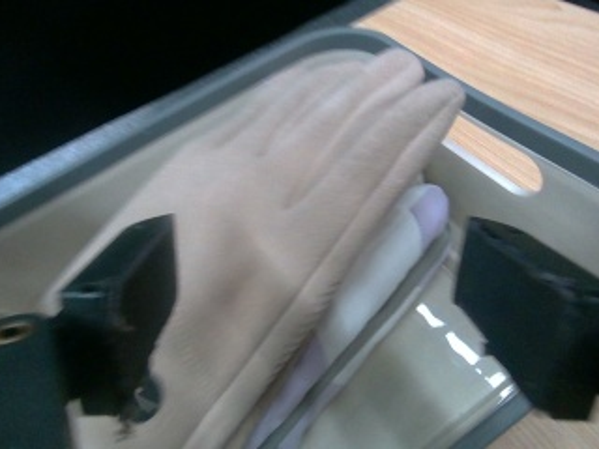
**Question:** I'd like the distance from the camera to the spot at (25, 81).
**Answer:** Roughly 605 millimetres

**Question:** Going by depth from the camera, is the spot at (435, 289) the nearer one relative to the spot at (495, 238)? Reply YES or NO.
**Answer:** NO

**Question:** Compute the depth of the spot at (141, 83) in camera coordinates.
**Answer:** Roughly 705 millimetres

